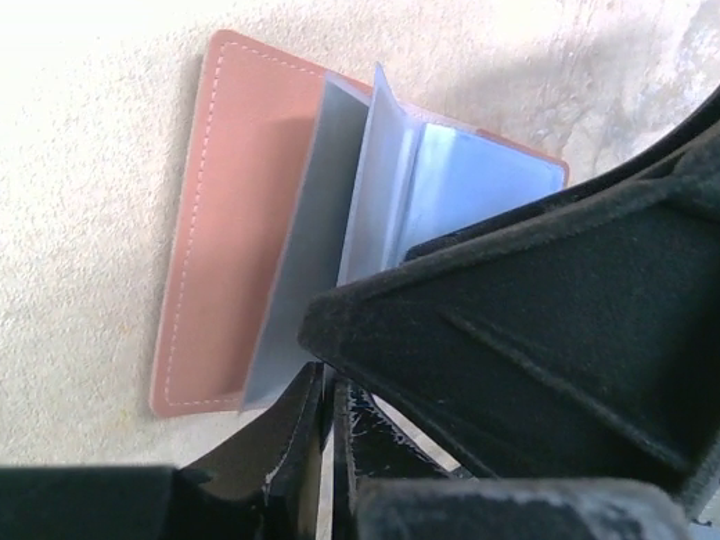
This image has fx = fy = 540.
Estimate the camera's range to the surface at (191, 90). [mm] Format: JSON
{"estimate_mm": 145}
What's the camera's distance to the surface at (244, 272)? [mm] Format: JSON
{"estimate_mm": 161}
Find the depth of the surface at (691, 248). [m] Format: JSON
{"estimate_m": 0.084}
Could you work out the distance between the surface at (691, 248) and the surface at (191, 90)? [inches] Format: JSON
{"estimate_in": 4.8}
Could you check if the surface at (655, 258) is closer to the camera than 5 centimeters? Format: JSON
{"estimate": false}
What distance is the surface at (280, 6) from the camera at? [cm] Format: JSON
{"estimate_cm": 15.4}
